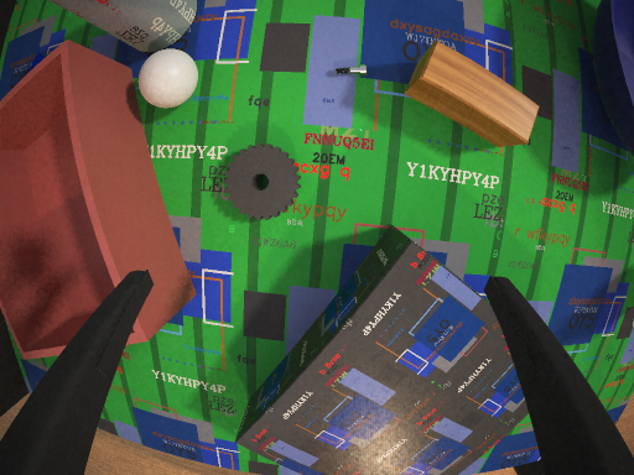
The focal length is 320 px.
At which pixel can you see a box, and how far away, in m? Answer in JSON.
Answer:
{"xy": [390, 376], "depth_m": 0.179}

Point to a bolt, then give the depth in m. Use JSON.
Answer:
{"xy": [352, 69], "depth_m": 0.193}

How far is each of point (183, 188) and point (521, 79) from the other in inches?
10.93

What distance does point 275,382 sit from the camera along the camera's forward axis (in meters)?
0.21

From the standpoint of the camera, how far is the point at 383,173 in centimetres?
21.2

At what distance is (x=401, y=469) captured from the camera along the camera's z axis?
7.80 inches

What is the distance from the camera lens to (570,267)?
0.720 feet

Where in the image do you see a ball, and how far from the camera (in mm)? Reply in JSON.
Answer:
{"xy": [167, 78], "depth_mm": 166}

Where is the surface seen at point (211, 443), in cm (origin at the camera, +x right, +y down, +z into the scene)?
(-11.1, 21.6, 27.0)

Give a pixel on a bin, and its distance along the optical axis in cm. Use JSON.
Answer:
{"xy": [55, 213], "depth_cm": 22.4}

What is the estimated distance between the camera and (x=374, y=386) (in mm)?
181

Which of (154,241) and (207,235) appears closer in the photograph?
(154,241)

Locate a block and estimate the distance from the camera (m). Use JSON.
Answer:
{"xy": [472, 97], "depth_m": 0.159}

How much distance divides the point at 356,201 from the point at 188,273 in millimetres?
139

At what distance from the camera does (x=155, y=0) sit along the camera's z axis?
0.14 meters

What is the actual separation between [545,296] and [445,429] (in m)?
0.14

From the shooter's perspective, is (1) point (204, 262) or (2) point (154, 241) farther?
(1) point (204, 262)

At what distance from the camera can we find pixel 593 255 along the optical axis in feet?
0.71

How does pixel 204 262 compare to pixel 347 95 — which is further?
pixel 204 262

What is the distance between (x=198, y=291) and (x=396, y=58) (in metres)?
0.23

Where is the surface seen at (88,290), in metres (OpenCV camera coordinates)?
(-0.212, 0.049, 0.237)

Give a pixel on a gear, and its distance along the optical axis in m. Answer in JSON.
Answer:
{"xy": [248, 184], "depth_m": 0.204}

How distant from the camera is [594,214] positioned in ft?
0.69
